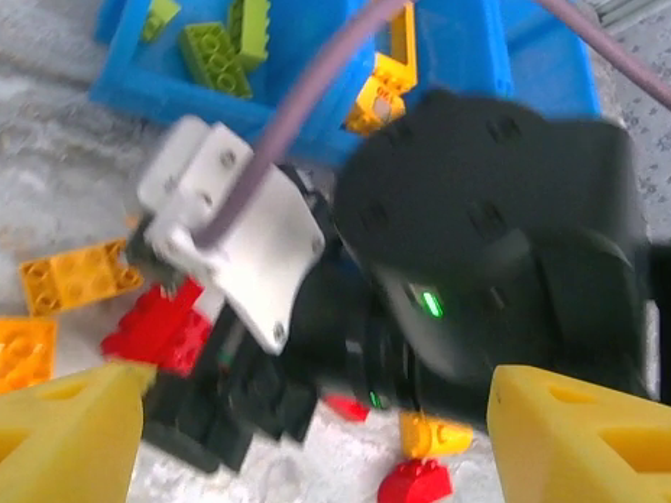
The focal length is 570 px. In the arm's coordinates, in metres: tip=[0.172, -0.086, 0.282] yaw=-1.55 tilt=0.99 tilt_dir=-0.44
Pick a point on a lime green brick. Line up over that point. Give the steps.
Lime green brick: pixel (207, 51)
Spot straight below the gripper: (30, 411)
Gap right in the picture: about 0.072 m
Gap up in the picture: about 0.246 m
Picture right, in the arm's axes = (cos(yaw), sin(yaw)) = (cos(-1.55), sin(-1.55)) = (0.021, -1.000)
Picture up, in the arm's axes = (-sin(yaw), cos(yaw)) = (1.000, 0.021)
Move = gap right * picture right + gap up * picture up = 0.072 * (0.021, -1.000) + 0.246 * (1.000, 0.021) = (0.248, -0.067) m
New position = tip + move = (0.172, -0.086) + (0.248, -0.067) = (0.420, -0.153) m
Length of the move = sqrt(0.248^2 + (-0.067)^2) = 0.257 m
Lined up to begin with (within 0.02 m)? 0.257 >= 0.02, so no
